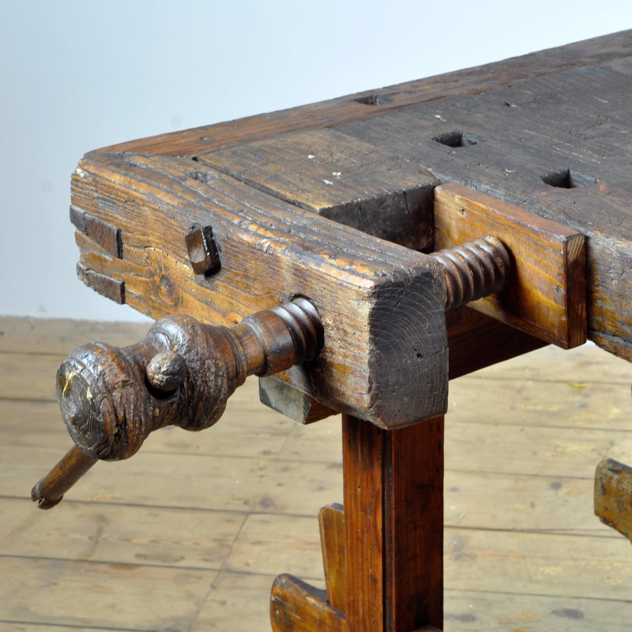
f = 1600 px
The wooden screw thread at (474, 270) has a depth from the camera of 5.2 ft.
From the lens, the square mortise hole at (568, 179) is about 5.7 ft away.
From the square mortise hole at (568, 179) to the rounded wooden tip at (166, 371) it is 1.8 ft.
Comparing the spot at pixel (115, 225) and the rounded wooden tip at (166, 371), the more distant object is the spot at pixel (115, 225).
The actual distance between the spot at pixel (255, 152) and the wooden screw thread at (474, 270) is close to 1.2 ft.
